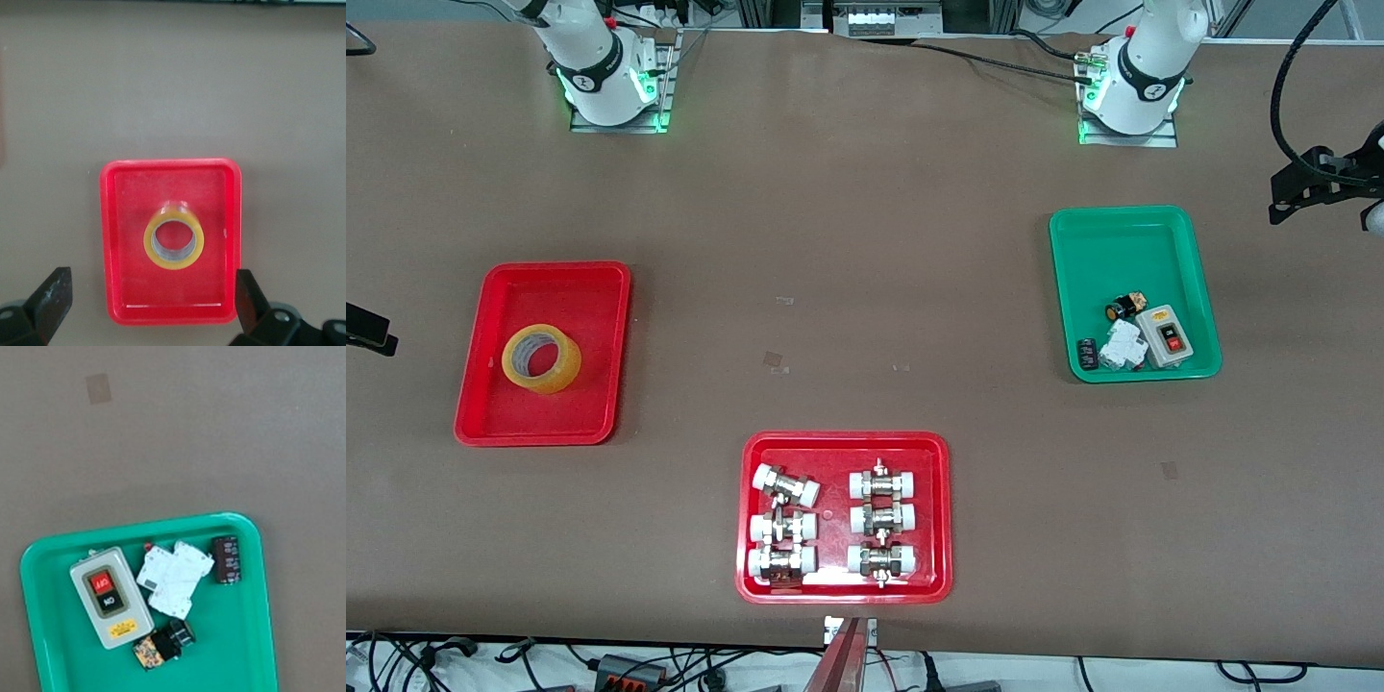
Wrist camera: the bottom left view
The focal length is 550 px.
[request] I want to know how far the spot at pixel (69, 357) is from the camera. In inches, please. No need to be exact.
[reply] 24 inches.
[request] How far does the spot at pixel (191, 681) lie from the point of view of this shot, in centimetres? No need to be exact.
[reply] 62 centimetres.
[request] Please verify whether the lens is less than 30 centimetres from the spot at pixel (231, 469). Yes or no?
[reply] No.
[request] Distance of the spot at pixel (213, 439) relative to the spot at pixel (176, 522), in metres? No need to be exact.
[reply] 0.10 metres.
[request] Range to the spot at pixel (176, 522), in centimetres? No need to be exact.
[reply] 60 centimetres.
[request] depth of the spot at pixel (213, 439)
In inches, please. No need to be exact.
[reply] 24 inches.
